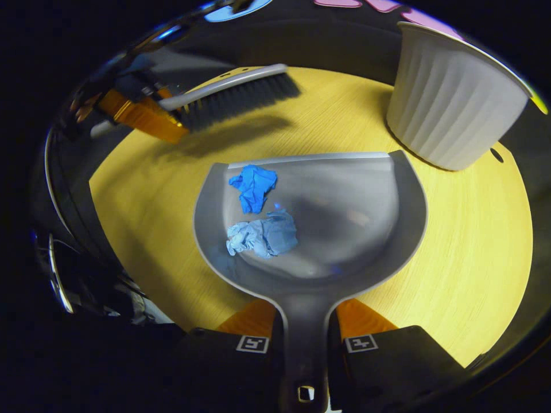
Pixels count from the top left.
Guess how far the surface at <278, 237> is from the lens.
about 0.158 m
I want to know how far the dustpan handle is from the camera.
about 0.078 m
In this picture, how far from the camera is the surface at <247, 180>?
about 0.178 m
